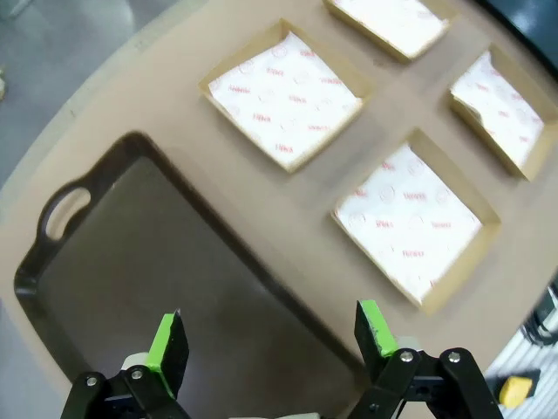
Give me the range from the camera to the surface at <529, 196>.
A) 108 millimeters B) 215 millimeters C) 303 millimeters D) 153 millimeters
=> C)
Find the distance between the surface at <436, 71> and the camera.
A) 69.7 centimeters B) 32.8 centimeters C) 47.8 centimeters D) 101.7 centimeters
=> B)
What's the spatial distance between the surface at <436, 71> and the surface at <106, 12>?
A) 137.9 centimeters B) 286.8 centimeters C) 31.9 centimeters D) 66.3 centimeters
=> A)
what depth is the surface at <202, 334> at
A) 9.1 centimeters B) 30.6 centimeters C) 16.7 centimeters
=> B)
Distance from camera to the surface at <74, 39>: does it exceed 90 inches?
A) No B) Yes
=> A)
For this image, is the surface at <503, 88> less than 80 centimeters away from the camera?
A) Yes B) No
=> A)
